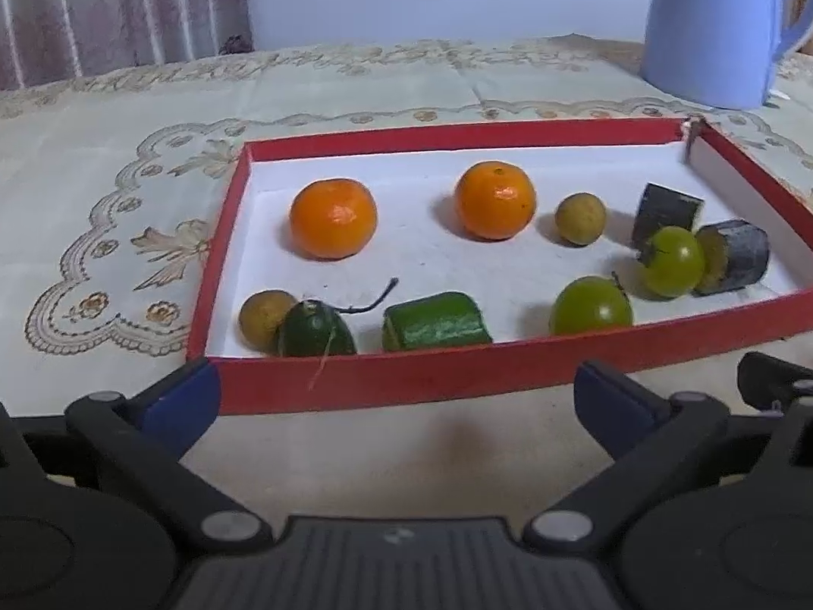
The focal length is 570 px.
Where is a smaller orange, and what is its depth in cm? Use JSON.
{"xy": [331, 216], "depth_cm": 27.4}
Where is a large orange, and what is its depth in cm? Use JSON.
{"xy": [496, 196], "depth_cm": 28.5}
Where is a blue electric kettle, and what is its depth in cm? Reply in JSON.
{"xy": [715, 38], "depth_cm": 47.4}
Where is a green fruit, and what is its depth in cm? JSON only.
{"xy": [593, 302], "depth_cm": 21.3}
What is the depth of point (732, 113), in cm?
48.8
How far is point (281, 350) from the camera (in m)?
0.204
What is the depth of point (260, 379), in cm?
19.1
